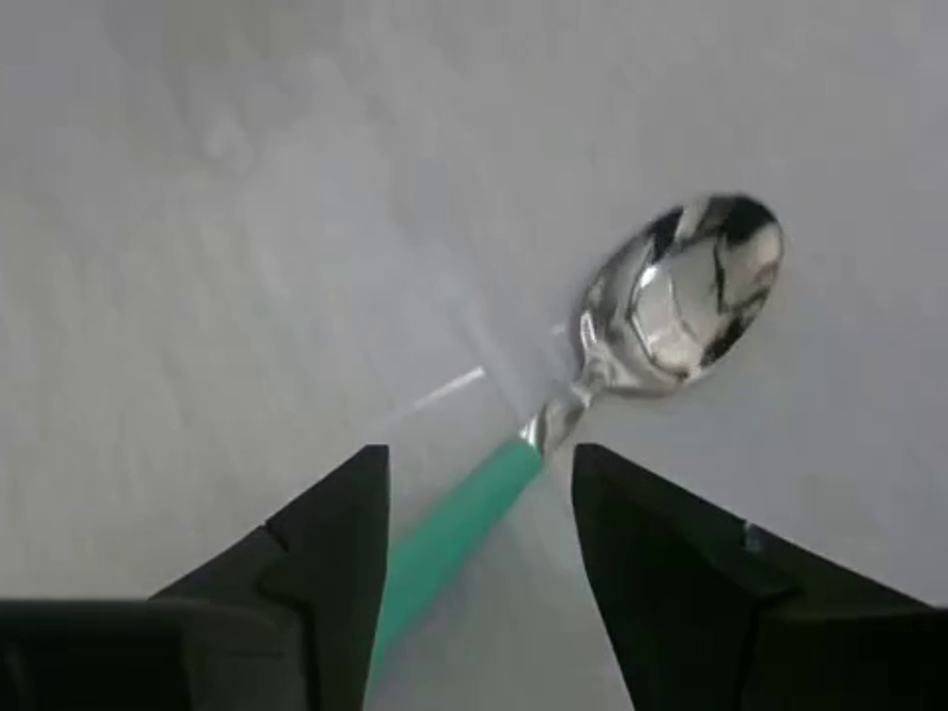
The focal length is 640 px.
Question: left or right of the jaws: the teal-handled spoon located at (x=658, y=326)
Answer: right

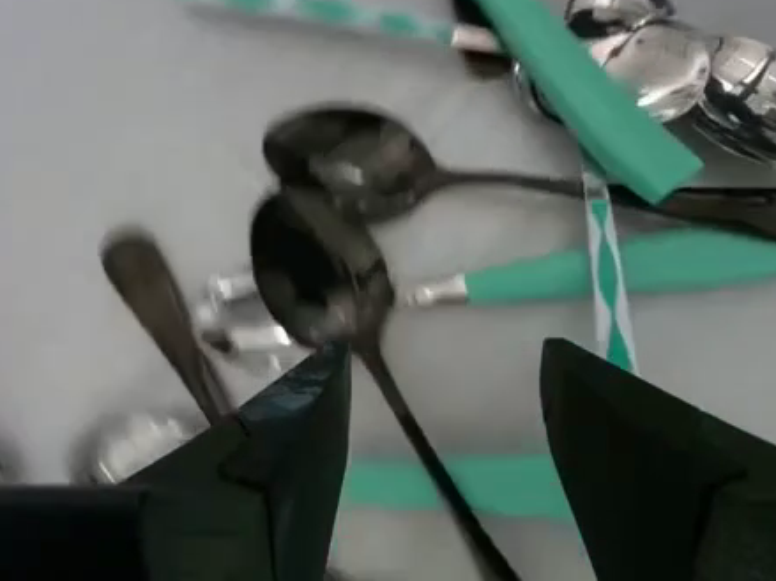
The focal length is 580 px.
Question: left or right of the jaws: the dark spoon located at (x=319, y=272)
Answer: left

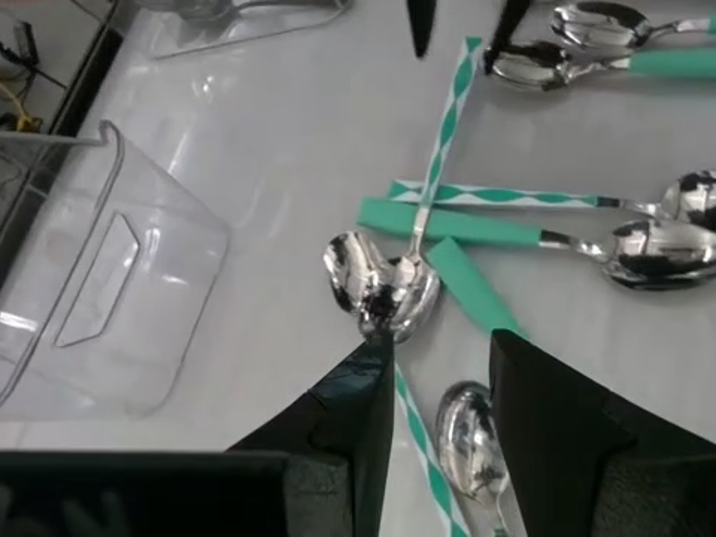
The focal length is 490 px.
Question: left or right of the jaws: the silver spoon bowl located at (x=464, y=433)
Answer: right

